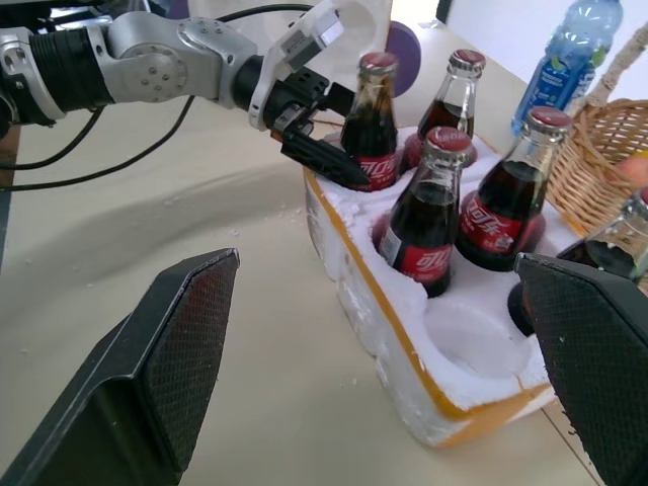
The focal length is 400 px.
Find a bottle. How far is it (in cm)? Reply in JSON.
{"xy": [369, 120], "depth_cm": 30.0}
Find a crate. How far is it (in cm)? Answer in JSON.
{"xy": [404, 305], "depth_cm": 25.6}
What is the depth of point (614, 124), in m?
0.47
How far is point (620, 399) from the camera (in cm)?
6.5
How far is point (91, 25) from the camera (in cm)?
28.9
